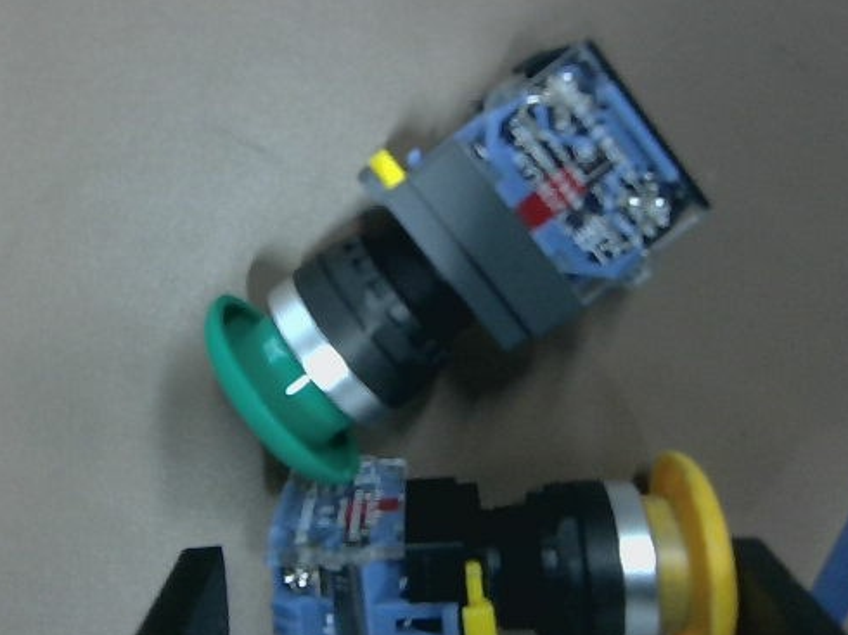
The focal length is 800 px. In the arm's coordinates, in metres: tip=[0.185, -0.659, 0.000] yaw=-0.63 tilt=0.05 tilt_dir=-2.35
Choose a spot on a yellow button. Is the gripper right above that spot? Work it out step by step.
Yellow button: at (520, 582)
Going straight down, the gripper lands at: (465, 560)
Error right in the image ≈ 0.007 m
Error up in the image ≈ 0.010 m, after correcting for the viewing angle (in raw pixels, the point is below the landing spot)
Image right, in the arm's axes = (cos(yaw), sin(yaw)) = (cos(-0.63), sin(-0.63)) = (0.808, -0.589)
Image up, in the arm's axes = (-sin(yaw), cos(yaw)) = (0.589, 0.808)
Move = error right · image right + error up · image up = 0.007 · (0.808, -0.589) + 0.010 · (0.589, 0.808) = (0.012, 0.004) m
New position = tip + move = (0.185, -0.659) + (0.012, 0.004) = (0.197, -0.655) m
Distance to move = √(0.012² + 0.004²) = 0.013 m
Lined up (within 0.02 m)? 0.013 < 0.02, so yes
